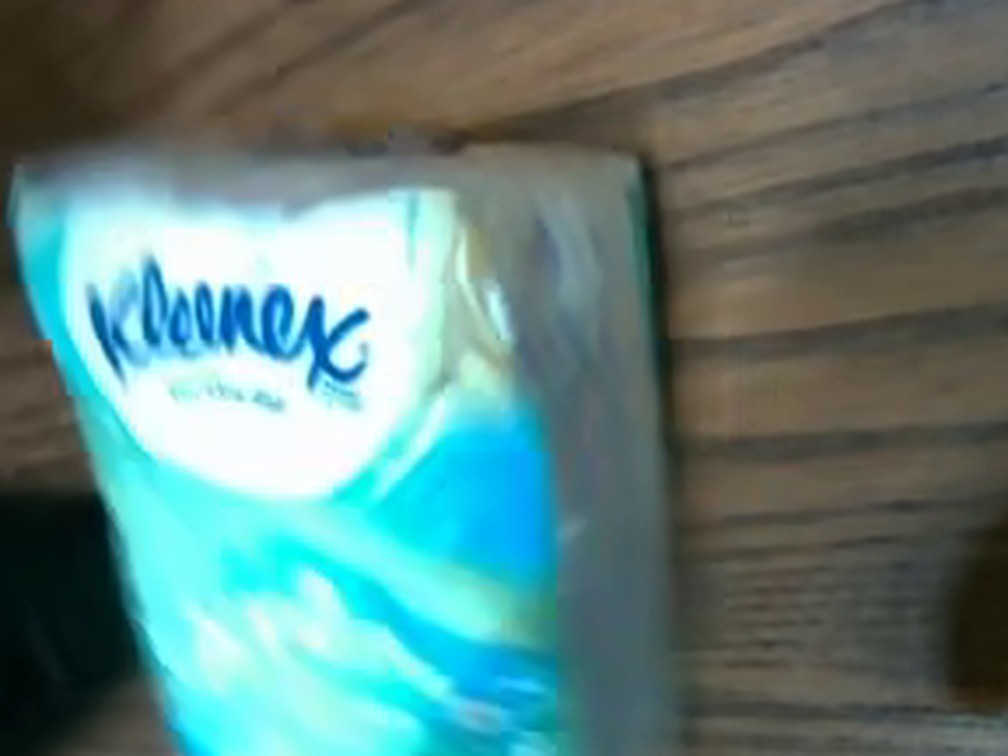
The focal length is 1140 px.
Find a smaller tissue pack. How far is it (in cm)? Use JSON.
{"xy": [344, 323], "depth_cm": 8.7}
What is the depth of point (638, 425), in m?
0.102
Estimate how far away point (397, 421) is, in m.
0.089
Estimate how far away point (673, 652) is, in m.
0.121
